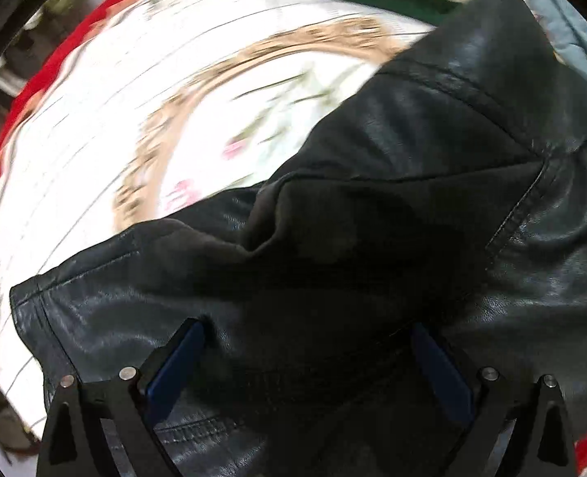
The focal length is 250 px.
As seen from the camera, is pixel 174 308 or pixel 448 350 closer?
pixel 448 350

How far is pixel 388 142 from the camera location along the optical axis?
0.362 feet

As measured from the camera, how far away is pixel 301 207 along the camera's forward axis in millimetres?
100

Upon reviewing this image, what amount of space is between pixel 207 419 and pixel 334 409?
62mm

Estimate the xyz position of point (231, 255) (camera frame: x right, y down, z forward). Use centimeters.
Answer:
(-2.6, 0.7, 10.6)

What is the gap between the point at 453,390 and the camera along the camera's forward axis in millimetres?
60

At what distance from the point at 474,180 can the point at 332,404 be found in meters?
0.12

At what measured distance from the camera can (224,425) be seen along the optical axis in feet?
0.31

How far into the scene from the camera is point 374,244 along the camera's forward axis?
0.315 feet

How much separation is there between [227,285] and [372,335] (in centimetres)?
6.6

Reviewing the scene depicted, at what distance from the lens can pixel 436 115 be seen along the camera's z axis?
0.10 m

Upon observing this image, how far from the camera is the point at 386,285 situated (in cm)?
10.0

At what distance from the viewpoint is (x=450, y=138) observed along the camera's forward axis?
0.330 ft

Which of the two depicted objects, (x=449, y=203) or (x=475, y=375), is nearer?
(x=475, y=375)

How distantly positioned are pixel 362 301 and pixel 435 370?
4.2cm

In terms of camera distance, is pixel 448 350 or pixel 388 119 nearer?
pixel 448 350

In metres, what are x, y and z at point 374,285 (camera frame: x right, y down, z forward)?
(0.034, 0.020, 0.100)

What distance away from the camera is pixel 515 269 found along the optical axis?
90 mm

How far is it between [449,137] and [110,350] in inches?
8.87

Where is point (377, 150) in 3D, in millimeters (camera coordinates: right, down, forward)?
(40, -42, 111)

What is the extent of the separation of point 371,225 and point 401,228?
0.50 inches
